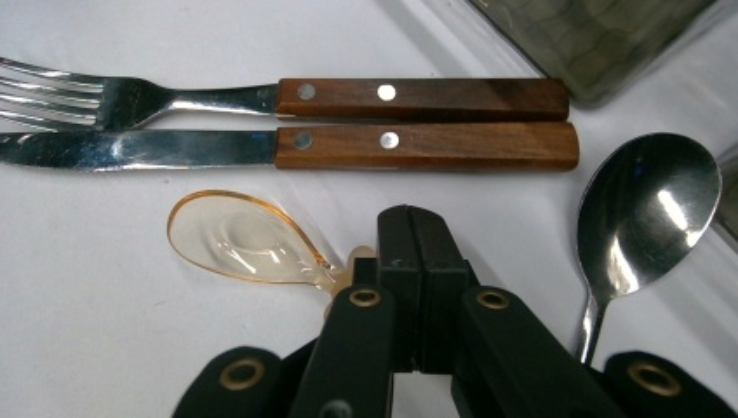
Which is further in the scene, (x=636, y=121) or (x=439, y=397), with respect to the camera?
(x=636, y=121)

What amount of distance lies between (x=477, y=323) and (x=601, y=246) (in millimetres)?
74

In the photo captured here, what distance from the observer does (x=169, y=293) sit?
11.4cm

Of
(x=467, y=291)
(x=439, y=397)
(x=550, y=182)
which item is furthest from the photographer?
(x=550, y=182)

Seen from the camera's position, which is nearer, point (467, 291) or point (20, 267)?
point (467, 291)

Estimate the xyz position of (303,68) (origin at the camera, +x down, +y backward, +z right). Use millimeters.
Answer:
(-51, -139, -24)

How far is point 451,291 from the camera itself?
0.07 metres

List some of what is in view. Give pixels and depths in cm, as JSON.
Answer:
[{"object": "metal spoon", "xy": [643, 209], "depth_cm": 10.8}, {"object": "amber spoon", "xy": [239, 244], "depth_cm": 11.8}, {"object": "fork", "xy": [131, 100], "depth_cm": 13.1}]

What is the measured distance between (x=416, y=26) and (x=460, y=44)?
0.71 inches

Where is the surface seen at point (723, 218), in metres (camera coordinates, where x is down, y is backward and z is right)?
(0.003, -0.118, 0.111)

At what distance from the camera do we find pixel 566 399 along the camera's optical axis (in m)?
0.05

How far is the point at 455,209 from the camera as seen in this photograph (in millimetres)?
122

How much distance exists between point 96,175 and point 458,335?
0.13 meters

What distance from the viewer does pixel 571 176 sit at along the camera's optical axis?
12.7cm

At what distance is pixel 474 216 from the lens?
0.12 m

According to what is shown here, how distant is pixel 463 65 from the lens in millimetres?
139

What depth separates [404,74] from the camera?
138 mm

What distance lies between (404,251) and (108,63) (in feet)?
0.45
